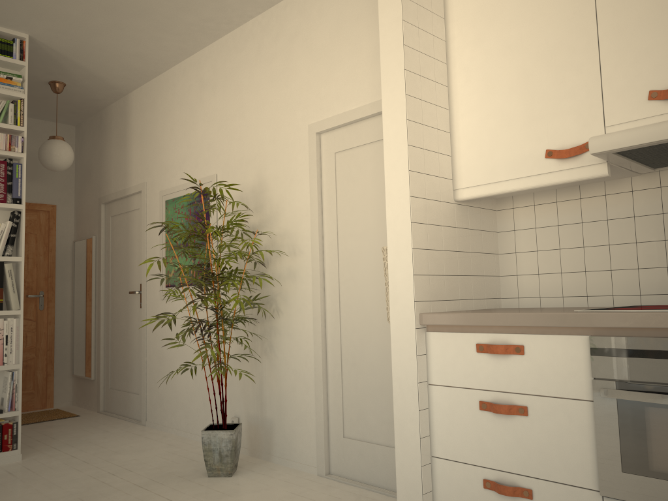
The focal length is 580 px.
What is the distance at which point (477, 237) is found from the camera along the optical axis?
2417 millimetres

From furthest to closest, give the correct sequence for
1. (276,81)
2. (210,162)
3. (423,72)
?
(210,162) → (276,81) → (423,72)

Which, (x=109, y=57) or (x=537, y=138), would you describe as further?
(x=109, y=57)

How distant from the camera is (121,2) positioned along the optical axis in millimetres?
3655

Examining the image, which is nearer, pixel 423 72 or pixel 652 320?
pixel 652 320

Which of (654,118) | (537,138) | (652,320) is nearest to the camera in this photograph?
(652,320)

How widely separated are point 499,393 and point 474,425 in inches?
6.0

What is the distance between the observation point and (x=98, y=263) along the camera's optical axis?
5.57m

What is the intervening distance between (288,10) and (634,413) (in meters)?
3.04

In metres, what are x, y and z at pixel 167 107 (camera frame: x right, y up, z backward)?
(-1.35, 1.13, -4.71)

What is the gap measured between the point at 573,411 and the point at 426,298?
633 millimetres

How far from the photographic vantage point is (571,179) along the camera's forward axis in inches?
78.0

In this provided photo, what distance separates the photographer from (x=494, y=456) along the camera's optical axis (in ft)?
6.20

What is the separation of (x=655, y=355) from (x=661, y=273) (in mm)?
632

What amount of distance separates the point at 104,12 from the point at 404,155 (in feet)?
8.80

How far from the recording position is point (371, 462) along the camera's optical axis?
9.97 feet

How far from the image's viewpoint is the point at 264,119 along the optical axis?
3779mm

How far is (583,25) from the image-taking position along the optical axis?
6.46ft

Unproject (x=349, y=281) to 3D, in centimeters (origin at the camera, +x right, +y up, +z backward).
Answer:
(9, -20, -322)

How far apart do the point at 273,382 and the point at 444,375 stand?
178 cm

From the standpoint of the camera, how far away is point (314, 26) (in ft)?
11.4

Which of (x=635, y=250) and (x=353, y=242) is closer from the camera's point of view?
(x=635, y=250)

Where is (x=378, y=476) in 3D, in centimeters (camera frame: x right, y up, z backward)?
(23, -119, -300)
